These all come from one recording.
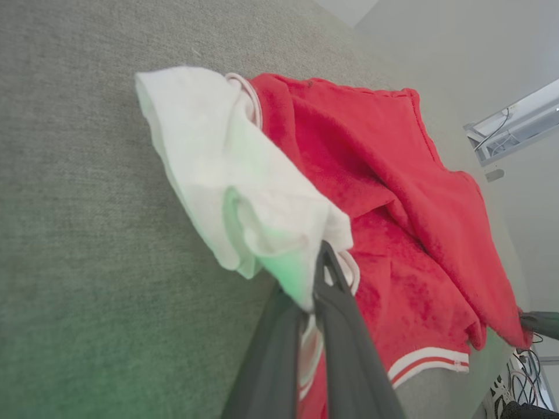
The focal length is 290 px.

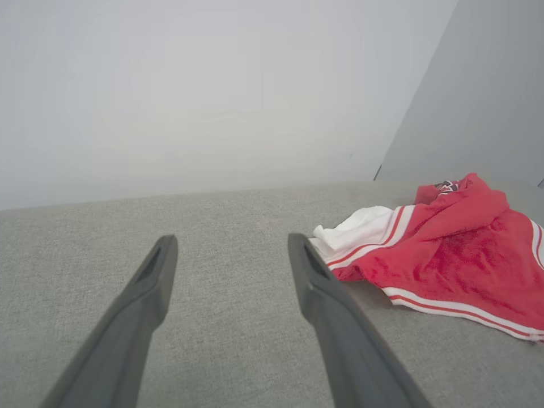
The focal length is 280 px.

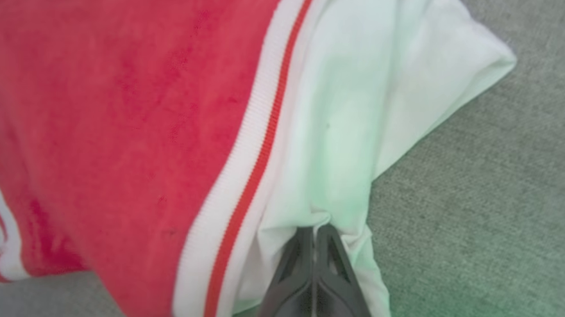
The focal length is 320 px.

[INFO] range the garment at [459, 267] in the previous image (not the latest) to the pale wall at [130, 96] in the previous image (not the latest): 465 millimetres
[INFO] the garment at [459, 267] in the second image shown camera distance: 302 millimetres
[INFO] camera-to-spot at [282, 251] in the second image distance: 296 millimetres
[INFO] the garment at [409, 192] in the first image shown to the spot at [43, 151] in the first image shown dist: 201 millimetres
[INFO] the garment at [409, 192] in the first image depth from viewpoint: 199 millimetres
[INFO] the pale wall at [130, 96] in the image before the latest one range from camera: 389 millimetres
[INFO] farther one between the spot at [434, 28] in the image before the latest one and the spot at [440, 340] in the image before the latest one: the spot at [434, 28] in the image before the latest one
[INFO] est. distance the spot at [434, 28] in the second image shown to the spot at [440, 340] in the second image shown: 547 millimetres
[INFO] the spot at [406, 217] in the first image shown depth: 207 millimetres
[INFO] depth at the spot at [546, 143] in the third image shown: 80 millimetres
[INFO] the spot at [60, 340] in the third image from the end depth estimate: 102 millimetres
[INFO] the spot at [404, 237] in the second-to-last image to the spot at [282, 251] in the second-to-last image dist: 131 millimetres
